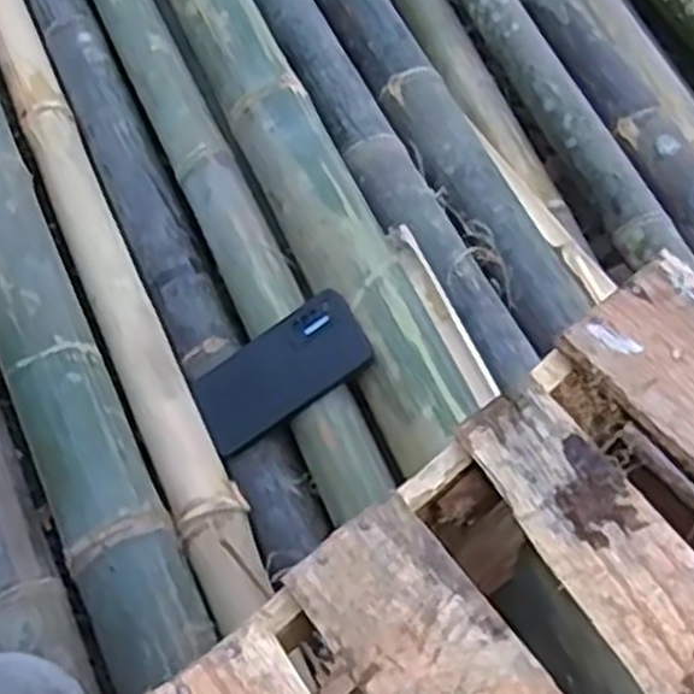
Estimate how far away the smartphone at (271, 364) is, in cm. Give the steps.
Opposite edges: (204, 422), (357, 320)
Physical span across the view ≈ 15.5 cm
Span in the image = √((357 - 204)² + (422 - 320)²) = 184 px
Focal length ≈ 930 px
Distance from the camera = focal length · physical span / span in the image = 930 · 15.5 / 184 = 78.3 cm
